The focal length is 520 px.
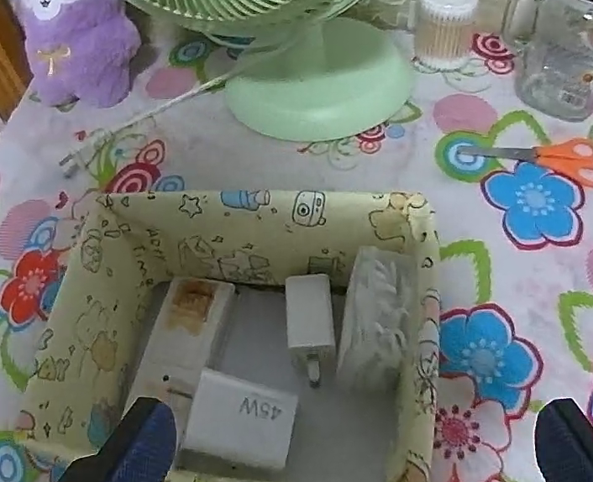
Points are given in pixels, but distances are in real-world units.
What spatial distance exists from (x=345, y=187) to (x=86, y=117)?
291mm

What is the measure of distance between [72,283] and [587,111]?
422 mm

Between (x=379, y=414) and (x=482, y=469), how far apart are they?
71 millimetres

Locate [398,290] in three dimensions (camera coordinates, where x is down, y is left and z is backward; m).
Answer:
(0.024, -0.050, -0.250)

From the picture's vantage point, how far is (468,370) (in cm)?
30.4

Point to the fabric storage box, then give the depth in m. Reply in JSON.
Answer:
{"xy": [236, 204], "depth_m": 0.277}

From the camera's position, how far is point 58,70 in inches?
18.11

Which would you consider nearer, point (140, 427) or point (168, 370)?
point (140, 427)

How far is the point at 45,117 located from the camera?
51.2 centimetres

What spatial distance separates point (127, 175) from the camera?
44.1cm

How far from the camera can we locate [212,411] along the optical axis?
0.261m

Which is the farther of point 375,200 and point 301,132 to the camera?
point 301,132

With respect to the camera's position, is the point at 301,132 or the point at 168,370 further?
the point at 301,132

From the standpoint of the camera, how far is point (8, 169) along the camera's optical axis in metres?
0.473

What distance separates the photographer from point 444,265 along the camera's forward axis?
0.349 metres

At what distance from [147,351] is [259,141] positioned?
21.0cm

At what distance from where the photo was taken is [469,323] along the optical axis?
0.321 meters

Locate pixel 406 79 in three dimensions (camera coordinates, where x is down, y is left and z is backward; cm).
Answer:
(-14.9, -9.7, -44.9)
